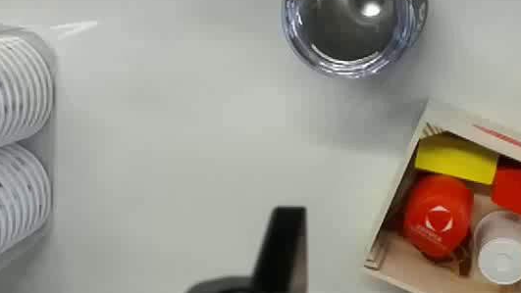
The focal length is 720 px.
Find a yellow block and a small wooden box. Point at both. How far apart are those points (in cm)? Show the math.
Yellow block: at (449, 156), depth: about 54.2 cm
Small wooden box: at (445, 283), depth: about 56.5 cm
Gap across the image: about 10.0 cm
Depth gap = 56.5 - 54.2 = 2.3 cm
Straight-line distance = sqrt(gap across the image^2 + depth gap^2) = sqrt(10.0^2 + 2.3^2) = 10.3 cm
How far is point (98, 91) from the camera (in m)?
0.618
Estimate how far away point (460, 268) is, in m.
0.576
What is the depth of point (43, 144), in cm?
64.3
